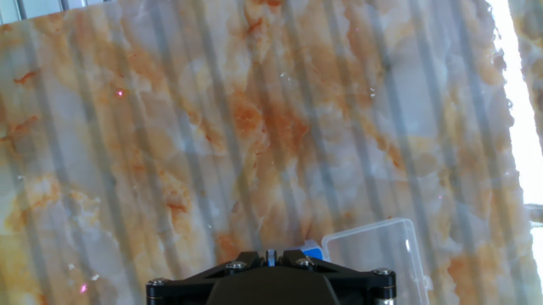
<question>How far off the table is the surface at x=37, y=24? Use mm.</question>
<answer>0</answer>
